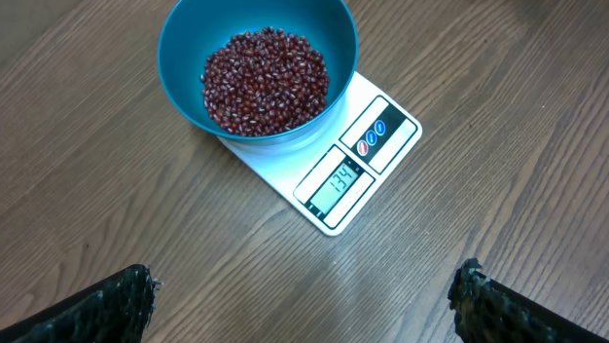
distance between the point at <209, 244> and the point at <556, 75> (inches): 16.8
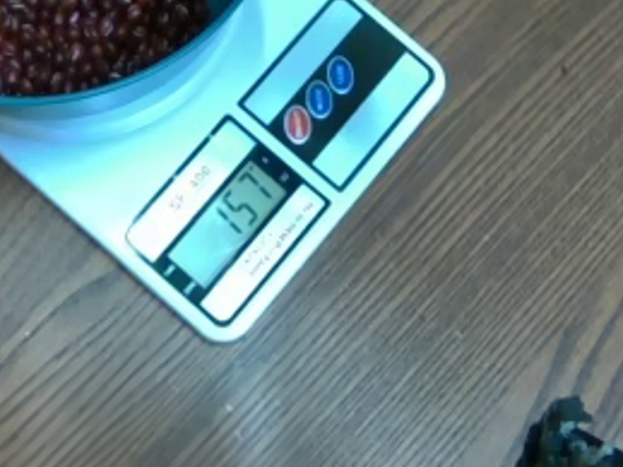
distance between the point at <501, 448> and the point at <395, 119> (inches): 5.4
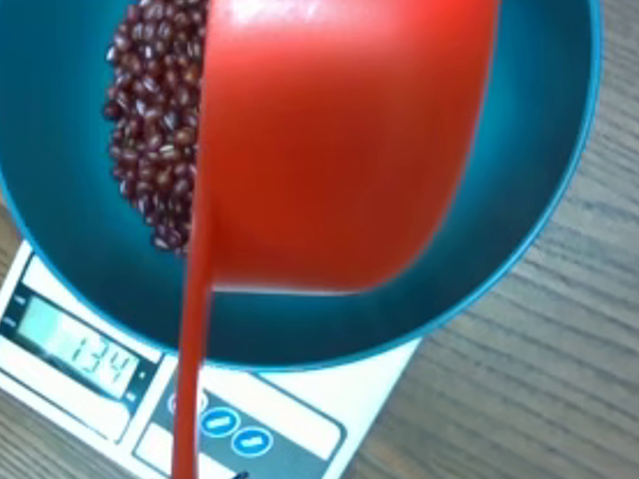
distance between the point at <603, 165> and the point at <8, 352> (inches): 9.5
